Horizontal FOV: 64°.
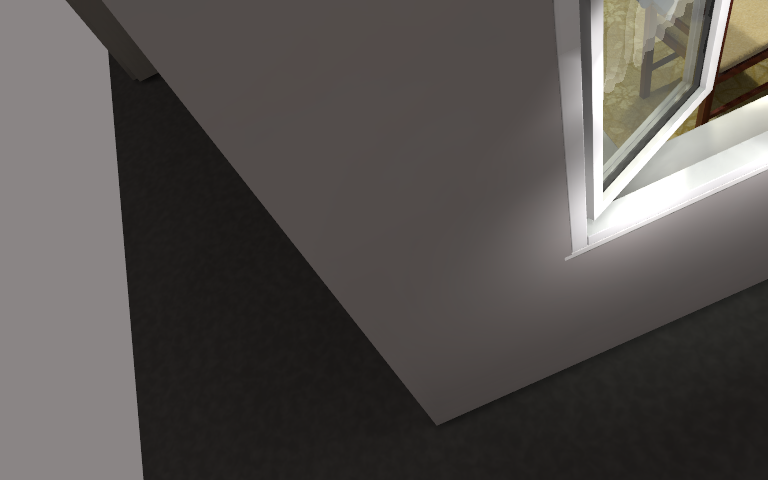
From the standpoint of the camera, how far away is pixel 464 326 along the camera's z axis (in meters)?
1.918

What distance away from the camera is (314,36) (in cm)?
97.5

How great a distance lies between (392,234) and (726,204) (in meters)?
1.101

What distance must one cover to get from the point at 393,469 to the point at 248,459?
0.667 m

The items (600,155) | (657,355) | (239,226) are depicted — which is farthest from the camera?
(239,226)

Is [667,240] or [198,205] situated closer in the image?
[667,240]

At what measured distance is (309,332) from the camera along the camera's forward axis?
116.07 inches

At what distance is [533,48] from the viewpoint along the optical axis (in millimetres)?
1140

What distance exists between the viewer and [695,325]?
2.448m

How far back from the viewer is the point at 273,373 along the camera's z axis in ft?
9.473

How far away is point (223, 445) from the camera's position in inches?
108.96

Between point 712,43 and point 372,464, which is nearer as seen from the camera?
point 712,43

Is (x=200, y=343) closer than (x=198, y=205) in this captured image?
Yes

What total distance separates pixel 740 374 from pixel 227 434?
214.2 cm

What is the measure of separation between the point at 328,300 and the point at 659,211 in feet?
5.535

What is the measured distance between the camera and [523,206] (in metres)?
1.520

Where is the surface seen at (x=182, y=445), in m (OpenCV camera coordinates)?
(-0.928, 0.947, 2.827)

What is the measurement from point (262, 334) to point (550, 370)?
1.385 m

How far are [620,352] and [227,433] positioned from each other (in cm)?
174.9

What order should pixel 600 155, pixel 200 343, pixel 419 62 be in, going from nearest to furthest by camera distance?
pixel 419 62
pixel 600 155
pixel 200 343

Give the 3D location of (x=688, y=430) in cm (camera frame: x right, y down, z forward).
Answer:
(112.1, 70.1, 226.0)

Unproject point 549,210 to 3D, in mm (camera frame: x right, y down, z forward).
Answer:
(424, -76, 1571)

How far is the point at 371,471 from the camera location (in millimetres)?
2515
